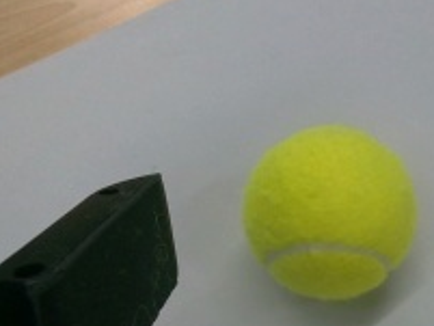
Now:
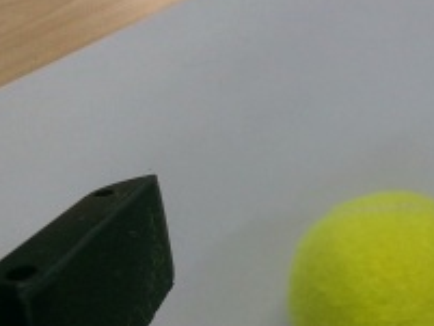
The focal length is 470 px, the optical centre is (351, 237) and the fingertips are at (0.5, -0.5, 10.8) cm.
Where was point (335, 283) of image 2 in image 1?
[276, 187]
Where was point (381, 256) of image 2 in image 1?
[312, 161]
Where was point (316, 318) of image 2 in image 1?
[261, 219]
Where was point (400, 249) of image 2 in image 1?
[327, 157]
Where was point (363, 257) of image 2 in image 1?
[298, 164]
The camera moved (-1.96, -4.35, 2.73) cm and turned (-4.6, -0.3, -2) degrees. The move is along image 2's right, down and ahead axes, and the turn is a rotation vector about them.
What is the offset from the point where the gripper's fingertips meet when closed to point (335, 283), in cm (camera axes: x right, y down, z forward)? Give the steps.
Match in image 1: (276, 187)
Lens distortion: small
With the camera's turn undone = (276, 187) rotated by (4.6, 0.3, 2) degrees = (280, 146)
Parallax in y = 146 − 283 = -137 px
Pixels from centre = 146 − 237 = -91 px
Depth = (focal length × move down − pixels from centre × move ahead) / parallax = (470 × (-4.35) − (-91) × 2.73) / (-137) = (-2044.5 − (-248.43)) / (-137) = -1796.07 / (-137) = 13.1 cm
Right of the camera = (x − centre x) × depth / focal length = (335 − 351) × 13.1 / 470 = -0.4 cm
Down from the camera = (y − centre y) × depth / focal length = (283 − 237) × 13.1 / 470 = 1.3 cm
Offset = (right, down, depth) − fingertips = (-0.4, 1.3, 13.1) − (0.5, -0.5, 10.8) = (-0.9, 1.8, 2.3) cm
Between the fingers? no
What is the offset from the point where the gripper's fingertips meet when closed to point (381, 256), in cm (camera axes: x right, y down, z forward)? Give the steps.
Match in image 1: (312, 161)
Lens distortion: small
With the camera's turn undone = (312, 161) rotated by (4.6, 0.3, 2) degrees = (317, 120)
Parallax in y = 120 − 256 = -136 px
Pixels from centre = 120 − 237 = -117 px
Depth = (focal length × move down − pixels from centre × move ahead) / parallax = (470 × (-4.35) − (-117) × 2.73) / (-136) = (-2044.5 − (-319.41)) / (-136) = -1725.09 / (-136) = 12.7 cm
Right of the camera = (x − centre x) × depth / focal length = (381 − 351) × 12.7 / 470 = 0.8 cm
Down from the camera = (y − centre y) × depth / focal length = (256 − 237) × 12.7 / 470 = 0.5 cm
Offset = (right, down, depth) − fingertips = (0.8, 0.5, 12.7) − (0.5, -0.5, 10.8) = (0.3, 1.0, 1.9) cm
Between the fingers? maybe
